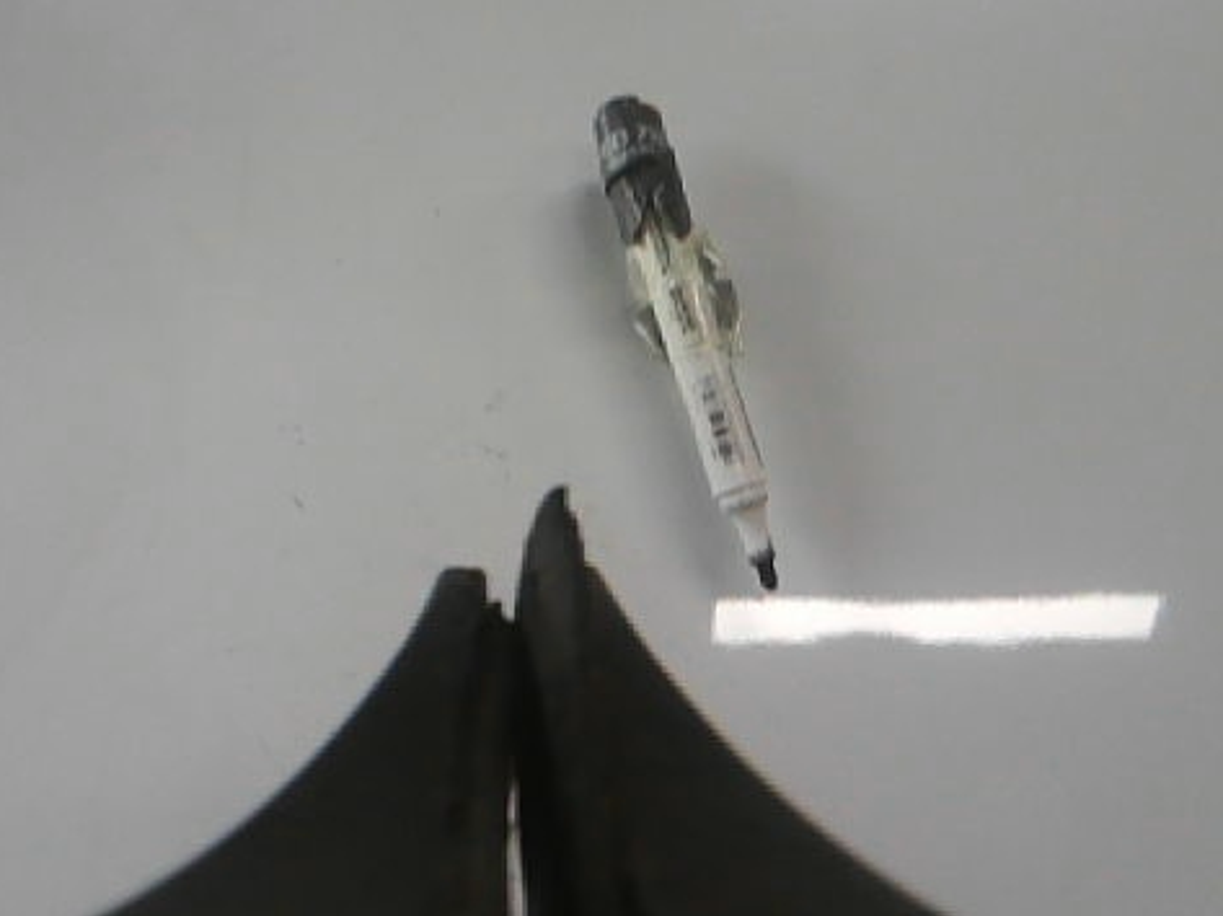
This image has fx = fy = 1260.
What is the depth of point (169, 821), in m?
0.34
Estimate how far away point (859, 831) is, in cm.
32.5
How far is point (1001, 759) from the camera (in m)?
0.33
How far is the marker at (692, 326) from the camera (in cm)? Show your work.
True size: about 12.0 cm
Edges: (607, 104), (767, 520)
Apparent size = sqrt((767 - 607)^2 + (520 - 104)^2) = 446 px
Distance = focal length * true size / apparent size = 1260 * 12.0 / 446 = 33.9 cm
